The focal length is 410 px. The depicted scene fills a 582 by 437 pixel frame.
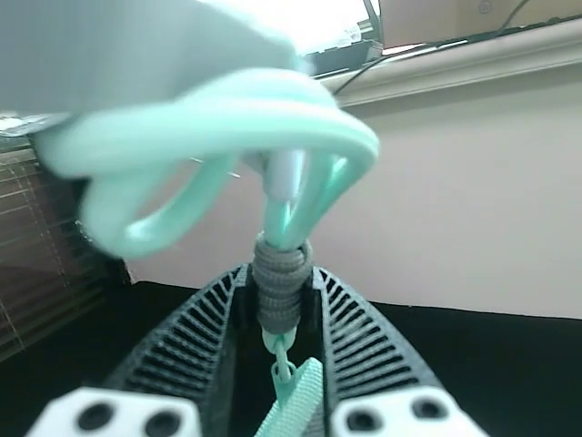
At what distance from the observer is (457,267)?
0.443 metres

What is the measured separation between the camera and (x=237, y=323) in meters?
0.116

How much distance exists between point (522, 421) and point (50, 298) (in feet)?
2.253

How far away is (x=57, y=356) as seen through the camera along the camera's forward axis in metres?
0.596

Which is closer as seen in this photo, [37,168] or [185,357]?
[185,357]

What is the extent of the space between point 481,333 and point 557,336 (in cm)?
6.9

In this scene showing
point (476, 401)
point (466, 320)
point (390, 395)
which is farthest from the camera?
point (466, 320)

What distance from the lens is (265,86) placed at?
2.77 inches

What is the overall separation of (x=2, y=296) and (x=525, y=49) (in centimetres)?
73.1

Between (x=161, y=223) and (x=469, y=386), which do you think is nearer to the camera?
(x=161, y=223)

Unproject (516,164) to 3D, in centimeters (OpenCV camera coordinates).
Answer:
(19.2, -4.8, 36.6)

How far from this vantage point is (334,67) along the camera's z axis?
43.4cm

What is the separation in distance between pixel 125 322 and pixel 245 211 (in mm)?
281

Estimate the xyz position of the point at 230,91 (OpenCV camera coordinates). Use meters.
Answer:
(-0.012, -0.021, 0.068)

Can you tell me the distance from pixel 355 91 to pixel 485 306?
27.1 cm

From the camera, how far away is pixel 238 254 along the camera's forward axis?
60.3 centimetres

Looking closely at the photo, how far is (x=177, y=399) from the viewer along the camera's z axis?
0.084m

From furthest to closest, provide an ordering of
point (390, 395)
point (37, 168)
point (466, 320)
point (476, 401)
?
point (37, 168) → point (466, 320) → point (476, 401) → point (390, 395)

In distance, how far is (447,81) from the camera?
0.348 m

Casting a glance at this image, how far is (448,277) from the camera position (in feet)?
1.493

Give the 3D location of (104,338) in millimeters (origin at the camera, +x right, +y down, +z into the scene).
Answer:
(-295, 179, 619)

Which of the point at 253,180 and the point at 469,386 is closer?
the point at 469,386

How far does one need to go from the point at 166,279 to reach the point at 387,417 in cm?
68.4
